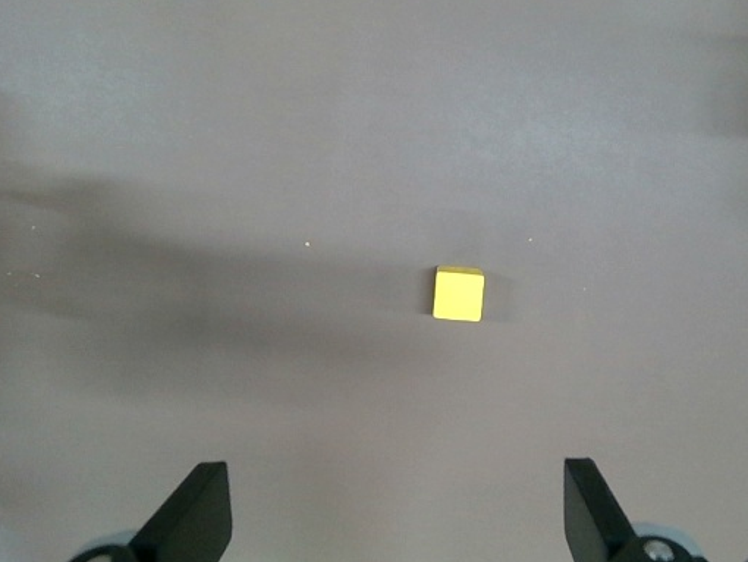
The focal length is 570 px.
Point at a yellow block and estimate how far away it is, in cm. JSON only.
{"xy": [458, 286], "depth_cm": 59.0}
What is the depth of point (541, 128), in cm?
60.7
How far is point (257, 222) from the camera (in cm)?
63.1
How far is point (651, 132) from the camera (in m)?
0.603
